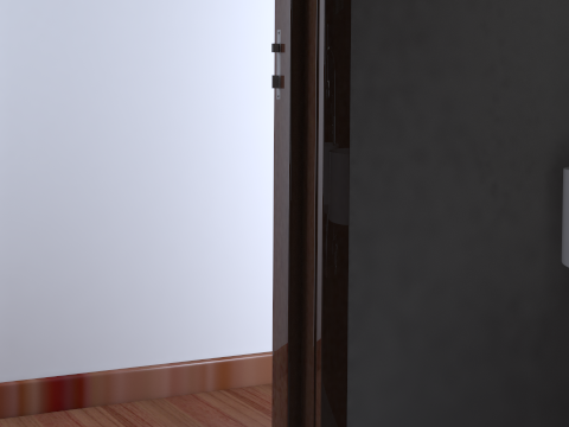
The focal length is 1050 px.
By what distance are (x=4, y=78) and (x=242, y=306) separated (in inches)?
44.1

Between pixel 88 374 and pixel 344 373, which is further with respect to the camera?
pixel 88 374

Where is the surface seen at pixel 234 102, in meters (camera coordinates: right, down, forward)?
(-0.17, -0.38, 3.62)

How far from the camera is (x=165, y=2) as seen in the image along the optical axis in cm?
348

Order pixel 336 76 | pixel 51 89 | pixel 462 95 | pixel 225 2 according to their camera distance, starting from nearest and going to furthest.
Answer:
pixel 336 76 → pixel 462 95 → pixel 51 89 → pixel 225 2

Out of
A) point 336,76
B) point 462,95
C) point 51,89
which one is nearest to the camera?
point 336,76

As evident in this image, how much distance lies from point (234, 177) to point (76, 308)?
0.69m

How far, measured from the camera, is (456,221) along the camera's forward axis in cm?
214

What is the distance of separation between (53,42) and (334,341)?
1718 mm

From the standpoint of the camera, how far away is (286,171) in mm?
2055

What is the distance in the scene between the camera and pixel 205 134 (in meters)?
3.58

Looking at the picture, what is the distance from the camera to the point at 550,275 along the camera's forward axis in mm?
2272

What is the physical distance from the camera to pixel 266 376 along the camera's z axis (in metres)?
3.74

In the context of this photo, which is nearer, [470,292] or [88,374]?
[470,292]

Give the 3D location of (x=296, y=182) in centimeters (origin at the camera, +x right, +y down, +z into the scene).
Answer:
(2, -6, 205)

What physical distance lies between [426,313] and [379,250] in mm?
174

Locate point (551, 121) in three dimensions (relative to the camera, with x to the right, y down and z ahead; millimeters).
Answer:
(576, -198, 2237)

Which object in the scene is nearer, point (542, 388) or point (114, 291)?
point (542, 388)

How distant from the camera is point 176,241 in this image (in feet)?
11.7

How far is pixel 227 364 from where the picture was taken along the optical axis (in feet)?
12.0

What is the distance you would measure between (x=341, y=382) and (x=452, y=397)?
0.89 feet

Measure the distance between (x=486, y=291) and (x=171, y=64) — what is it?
167cm

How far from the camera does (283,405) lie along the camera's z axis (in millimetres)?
2103
